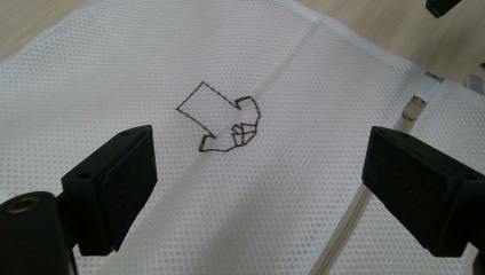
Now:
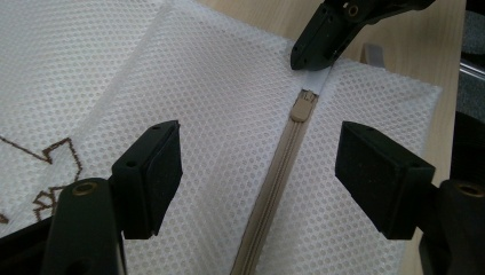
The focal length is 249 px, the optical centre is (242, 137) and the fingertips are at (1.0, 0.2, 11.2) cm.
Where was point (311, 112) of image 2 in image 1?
[419, 114]
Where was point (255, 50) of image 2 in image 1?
[377, 63]
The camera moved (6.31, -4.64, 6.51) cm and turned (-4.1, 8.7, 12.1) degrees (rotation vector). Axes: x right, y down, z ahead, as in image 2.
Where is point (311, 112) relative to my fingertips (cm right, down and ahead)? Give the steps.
Match in image 1: (419, 114)
Lens distortion: small
Without the rotation = (419, 114) rotated by (4.1, -8.7, -12.1) degrees = (360, 68)
Disparity in x = 360 - 311 = 49 px
Pixels from centre = 360 - 242 = 118 px
Depth = (focal length * move right - pixels from centre * move ahead) / disparity = (249 * 6.31 - 118 * 6.51) / 49 = (1571.19 - 768.18) / 49 = 803.01 / 49 = 16.4 cm
Right of the camera = (x - centre x) * depth / focal length = (311 - 242) * 16.4 / 249 = 4.5 cm
Down from the camera = (y - centre y) * depth / focal length = (112 - 137) * 16.4 / 249 = -1.6 cm
Offset = (right, down, depth) - fingertips = (4.5, -1.6, 16.4) - (1.0, 0.2, 11.2) = (3.5, -1.8, 5.2) cm
Would closing now pinch that exact spot? no
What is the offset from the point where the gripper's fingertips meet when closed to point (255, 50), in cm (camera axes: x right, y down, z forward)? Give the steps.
Match in image 1: (377, 63)
Lens distortion: small
Without the rotation = (377, 63) rotated by (4.1, -8.7, -12.1) degrees = (315, 26)
Disparity in x = 315 - 255 = 60 px
Pixels from centre = 315 - 242 = 73 px
Depth = (focal length * move right - pixels from centre * move ahead) / disparity = (249 * 6.31 - 73 * 6.51) / 60 = (1571.19 - 475.23) / 60 = 1095.96 / 60 = 18.3 cm
Right of the camera = (x - centre x) * depth / focal length = (255 - 242) * 18.3 / 249 = 1.0 cm
Down from the camera = (y - centre y) * depth / focal length = (50 - 137) * 18.3 / 249 = -6.4 cm
Offset = (right, down, depth) - fingertips = (1.0, -6.4, 18.3) - (1.0, 0.2, 11.2) = (0.0, -6.6, 7.1) cm
Would closing now pinch that exact spot? no
